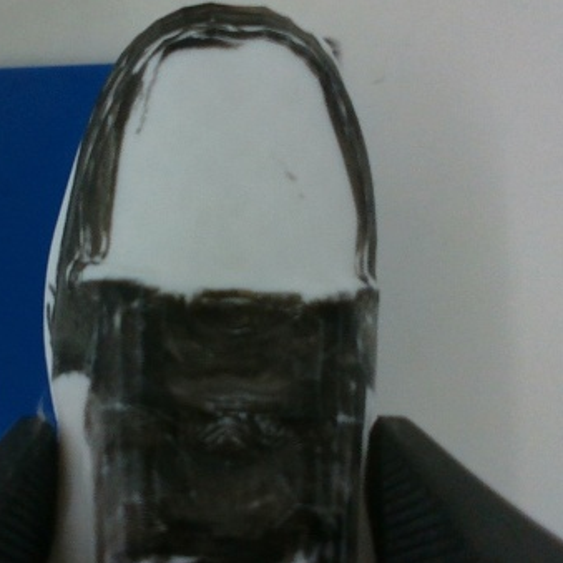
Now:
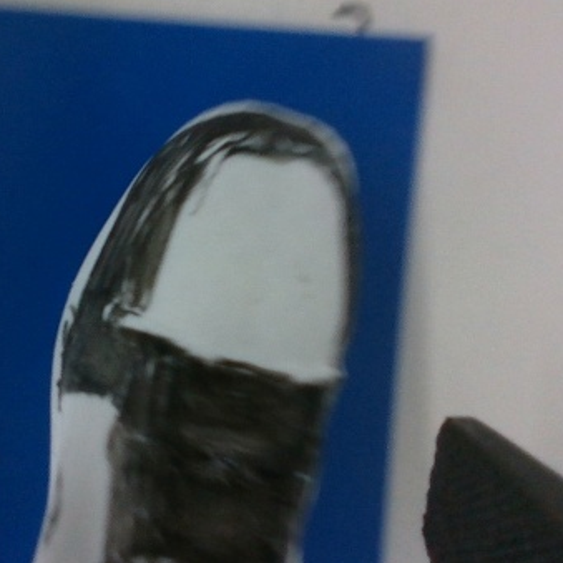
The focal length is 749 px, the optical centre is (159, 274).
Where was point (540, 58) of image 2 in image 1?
[493, 83]
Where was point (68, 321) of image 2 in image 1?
moved
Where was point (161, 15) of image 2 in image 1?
hidden
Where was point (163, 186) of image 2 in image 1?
moved
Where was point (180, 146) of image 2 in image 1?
moved
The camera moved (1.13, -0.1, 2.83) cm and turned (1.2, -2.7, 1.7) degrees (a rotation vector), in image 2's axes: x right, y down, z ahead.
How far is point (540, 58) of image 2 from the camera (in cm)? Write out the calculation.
Match in image 1: (493, 83)
Lens distortion: small
Corrected for the turn = (493, 83) rotated by (-1.2, 2.7, -1.7) degrees = (529, 85)
Shift in y = 85 − 58 = 27 px
Pixels from centre = 85 − 274 = -189 px
Depth = (focal length × move down − pixels from centre × move ahead) ÷ shift = (749 × (-0.1) − (-189) × 2.83) ÷ 27 = (-74.9 − (-534.87)) ÷ 27 = 459.97 ÷ 27 = 17.0 cm
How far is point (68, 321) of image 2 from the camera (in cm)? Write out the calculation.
Match in image 1: it moved, so can't triangulate
Depth by eye ≈ 12.3 cm
